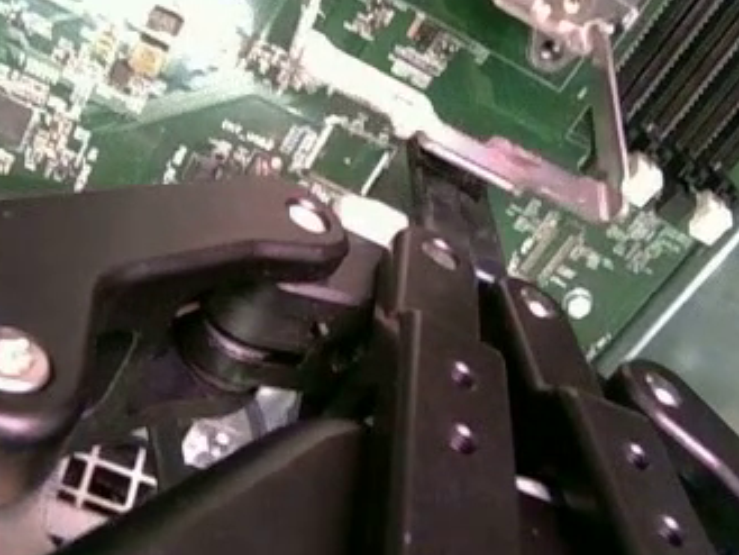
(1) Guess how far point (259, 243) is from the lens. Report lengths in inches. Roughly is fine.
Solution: 4 inches
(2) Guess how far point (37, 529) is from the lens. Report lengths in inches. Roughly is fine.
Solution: 3 inches
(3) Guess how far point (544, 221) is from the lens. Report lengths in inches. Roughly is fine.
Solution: 9 inches
